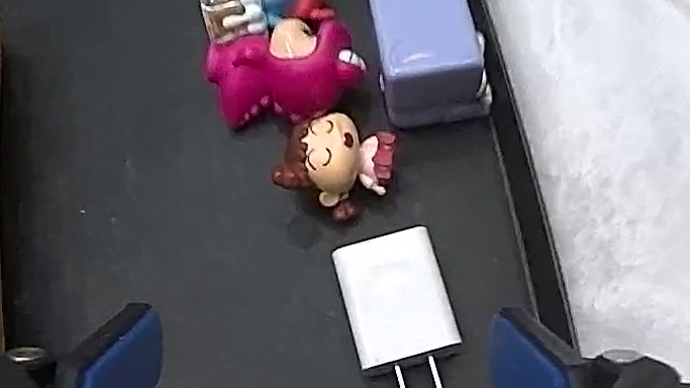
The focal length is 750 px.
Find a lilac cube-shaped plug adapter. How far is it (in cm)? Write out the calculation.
Pixel: (426, 54)
Opposite edges: (378, 61), (483, 45)
Span in pixels = sqrt((483 - 378)**2 + (61 - 45)**2) = 106 px
Real span ~ 3.9 cm
Depth = focal length * real span / span in pixels = 750 * 3.9 / 106 = 27.6 cm
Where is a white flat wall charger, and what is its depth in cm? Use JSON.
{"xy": [396, 296], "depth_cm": 25.0}
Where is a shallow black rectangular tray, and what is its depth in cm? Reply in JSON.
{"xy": [143, 180], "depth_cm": 30.6}
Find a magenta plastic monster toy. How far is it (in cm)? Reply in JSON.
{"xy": [280, 74], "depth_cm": 29.1}
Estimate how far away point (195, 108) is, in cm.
32.0
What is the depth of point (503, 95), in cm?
27.9
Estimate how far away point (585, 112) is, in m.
0.288
